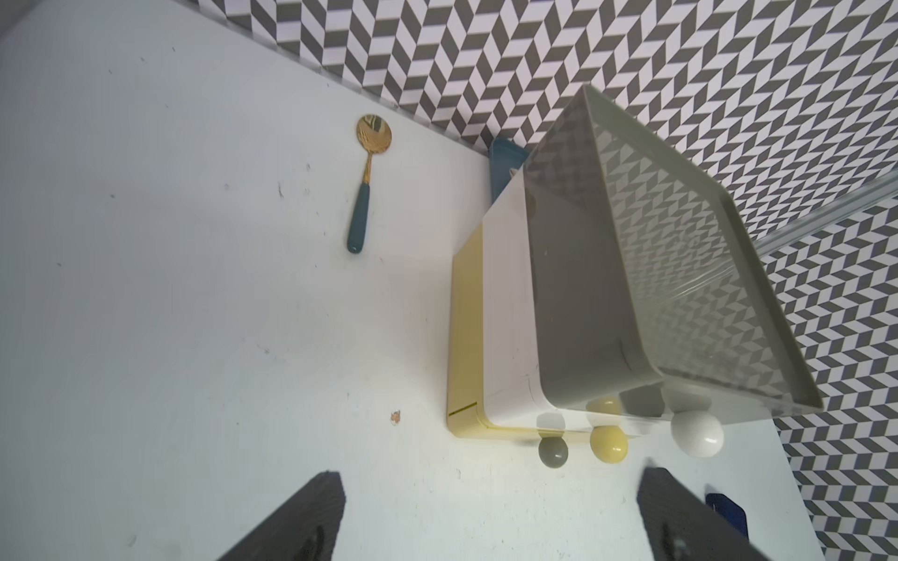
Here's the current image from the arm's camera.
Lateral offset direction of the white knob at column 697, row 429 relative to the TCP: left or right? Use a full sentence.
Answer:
To grasp the white knob at column 697, row 429, the jaws have to slide right.
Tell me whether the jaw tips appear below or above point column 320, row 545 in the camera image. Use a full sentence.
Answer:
The jaw tips appear above point column 320, row 545 in the camera image.
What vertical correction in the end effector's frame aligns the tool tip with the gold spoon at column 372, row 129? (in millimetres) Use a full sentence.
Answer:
The up/down offset of the gold spoon at column 372, row 129 from the tool axis, in gripper coordinates, is 89 millimetres up.
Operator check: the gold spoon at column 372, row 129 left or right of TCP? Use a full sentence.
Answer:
Compared with the jaws, the gold spoon at column 372, row 129 is off to the left.
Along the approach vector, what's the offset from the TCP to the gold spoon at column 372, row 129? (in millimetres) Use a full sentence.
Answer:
Depth-wise, along the approach, the gold spoon at column 372, row 129 lies in front of the fingers by 384 millimetres.
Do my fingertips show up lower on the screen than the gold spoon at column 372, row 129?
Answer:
Yes.
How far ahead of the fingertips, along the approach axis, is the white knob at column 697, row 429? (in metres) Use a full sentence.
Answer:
Looking down the gripper's axis, the fingertips are behind the white knob at column 697, row 429 by 0.088 metres.
